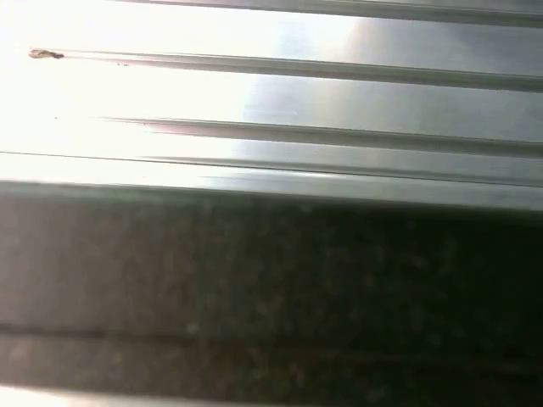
So how far away from us is the ribbed table at (x=255, y=94) in this picture? (Unit: mm) Leave out the unit.
201
Need depth of the surface at (x=293, y=72) from the camera. (Unit: mm) Leave out the unit.
202
how far apart the surface at (x=304, y=125) and the ribbed table at (x=255, y=94)
(Unit: mm) Leave out the unit.
35
The surface at (x=99, y=52) — depth? (Unit: mm) Leave out the unit.
203
please estimate depth for the surface at (x=114, y=54)
(Unit: mm) Leave out the unit.
203
Kindly provide the distance between the surface at (x=174, y=142) and the surface at (x=293, y=72). (Unit: mm) Leave out the unit.
83
